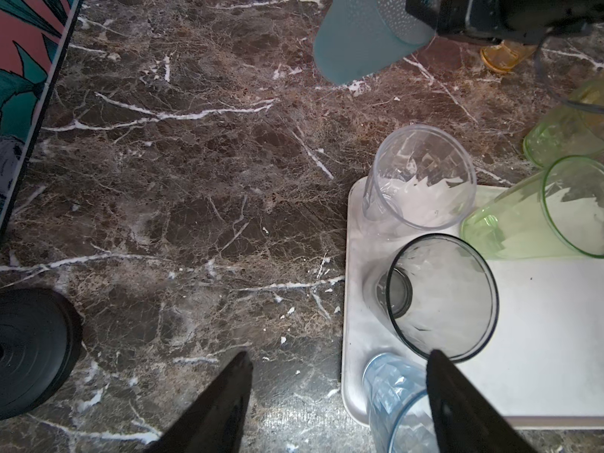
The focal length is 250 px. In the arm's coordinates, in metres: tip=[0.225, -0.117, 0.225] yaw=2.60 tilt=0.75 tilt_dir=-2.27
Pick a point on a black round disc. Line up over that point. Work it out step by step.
Black round disc: at (43, 361)
Going straight down, the gripper lands at: (312, 316)
Gap right in the image ≈ -0.264 m
Gap up in the image ≈ -0.034 m
Image right, in the arm's axes = (cos(yaw), sin(yaw)) = (cos(2.60), sin(2.60)) = (-0.857, 0.516)
Image up, in the arm's axes = (-sin(yaw), cos(yaw)) = (-0.516, -0.857)
Move = gap right × image right + gap up × image up = -0.264 × (-0.857, 0.516) + (-0.034) × (-0.516, -0.857) = (0.244, -0.107) m
Target = tip + move = (0.225, -0.117) + (0.244, -0.107) = (0.469, -0.224) m
Distance to move = √(0.244² + (-0.107)²) = 0.266 m
Lined up before the move (within 0.02 m)? 0.266 ≥ 0.02, so no
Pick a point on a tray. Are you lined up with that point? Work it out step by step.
Tray: at (559, 369)
Going straight down, the gripper lands at: (312, 316)
Gap right in the image ≈ 0.308 m
Gap up in the image ≈ -0.061 m
Image right, in the arm's axes = (cos(yaw), sin(yaw)) = (cos(2.60), sin(2.60)) = (-0.857, 0.516)
Image up, in the arm's axes = (-sin(yaw), cos(yaw)) = (-0.516, -0.857)
Move = gap right × image right + gap up × image up = 0.308 × (-0.857, 0.516) + (-0.061) × (-0.516, -0.857) = (-0.232, 0.211) m
Target = tip + move = (0.225, -0.117) + (-0.232, 0.211) = (-0.007, 0.094) m
Distance to move = √((-0.232)² + 0.211²) = 0.314 m
Lined up (within 0.02 m)? 0.314 ≥ 0.02, so no
